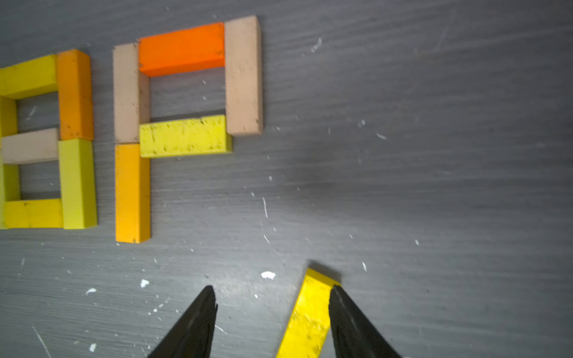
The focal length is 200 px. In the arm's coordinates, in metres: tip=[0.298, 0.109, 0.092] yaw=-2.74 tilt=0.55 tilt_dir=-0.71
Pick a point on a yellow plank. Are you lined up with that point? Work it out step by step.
Yellow plank: at (74, 149)
Going straight down, the gripper lands at: (302, 245)
Offset right in the image ≈ -0.243 m
Offset up in the image ≈ 0.082 m
Image right, in the arm's axes = (cos(yaw), sin(yaw)) = (cos(-2.74), sin(-2.74)) = (-0.920, -0.391)
Image up, in the arm's axes = (-sin(yaw), cos(yaw)) = (0.391, -0.920)
Move = offset right × image right + offset up × image up = -0.243 × (-0.920, -0.391) + 0.082 × (0.391, -0.920) = (0.256, 0.020) m
New position = tip + move = (0.298, 0.109) + (0.256, 0.020) = (0.554, 0.129) m
Distance to move = √(0.256² + 0.020²) = 0.257 m
Lined up (within 0.02 m)? 0.257 ≥ 0.02, so no
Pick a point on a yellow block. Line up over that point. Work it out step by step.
Yellow block: at (198, 136)
Going straight down, the gripper lands at: (302, 245)
Offset right in the image ≈ -0.092 m
Offset up in the image ≈ 0.089 m
Image right, in the arm's axes = (cos(yaw), sin(yaw)) = (cos(-2.74), sin(-2.74)) = (-0.920, -0.391)
Image up, in the arm's axes = (-sin(yaw), cos(yaw)) = (0.391, -0.920)
Move = offset right × image right + offset up × image up = -0.092 × (-0.920, -0.391) + 0.089 × (0.391, -0.920) = (0.119, -0.046) m
New position = tip + move = (0.298, 0.109) + (0.119, -0.046) = (0.417, 0.063) m
Distance to move = √(0.119² + (-0.046)²) = 0.128 m
Lined up to begin with (within 0.02 m)? 0.128 ≥ 0.02, so no
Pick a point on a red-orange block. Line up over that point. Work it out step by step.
Red-orange block: at (188, 50)
Going straight down, the gripper lands at: (302, 245)
Offset right in the image ≈ -0.103 m
Offset up in the image ≈ 0.163 m
Image right, in the arm's axes = (cos(yaw), sin(yaw)) = (cos(-2.74), sin(-2.74)) = (-0.920, -0.391)
Image up, in the arm's axes = (-sin(yaw), cos(yaw)) = (0.391, -0.920)
Move = offset right × image right + offset up × image up = -0.103 × (-0.920, -0.391) + 0.163 × (0.391, -0.920) = (0.158, -0.110) m
New position = tip + move = (0.298, 0.109) + (0.158, -0.110) = (0.456, -0.001) m
Distance to move = √(0.158² + (-0.110)²) = 0.193 m
Lined up to begin with (within 0.02 m)? 0.193 ≥ 0.02, so no
